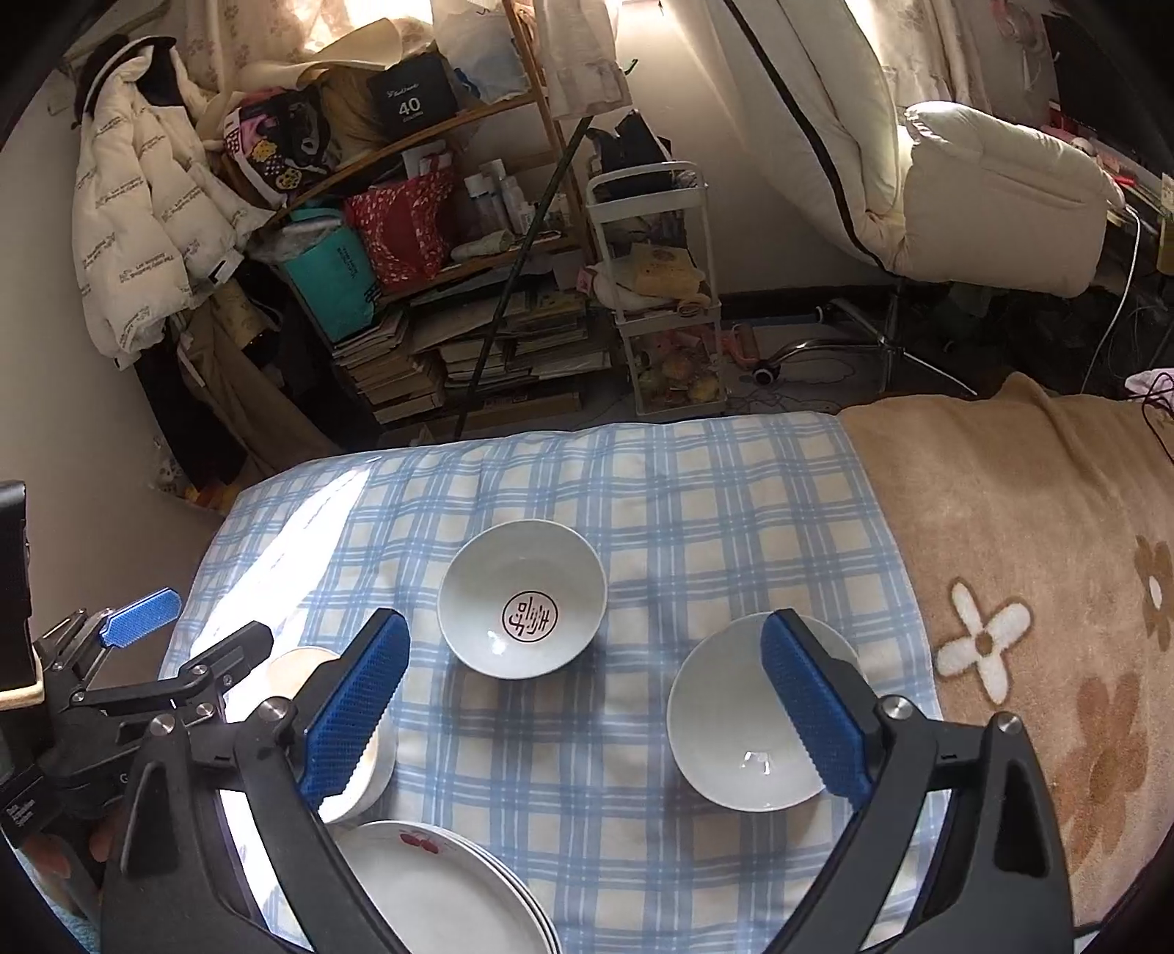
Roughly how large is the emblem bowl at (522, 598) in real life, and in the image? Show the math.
Physical span ≈ 11.2 cm
Edge pixels: (522, 519), (522, 678)
Span in pixels = 678 − 519 = 159 px
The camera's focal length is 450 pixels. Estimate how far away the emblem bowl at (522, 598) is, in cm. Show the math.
Distance = focal length × physical span / span in pixels = 450 × 11.2 / 159 = 31.7 cm
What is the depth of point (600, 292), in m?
0.805
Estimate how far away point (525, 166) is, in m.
0.846
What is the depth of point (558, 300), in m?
0.974
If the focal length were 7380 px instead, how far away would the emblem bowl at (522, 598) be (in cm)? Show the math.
Distance = focal length × physical span / span in pixels = 7380 × 11.2 / 159 = 519.8 cm
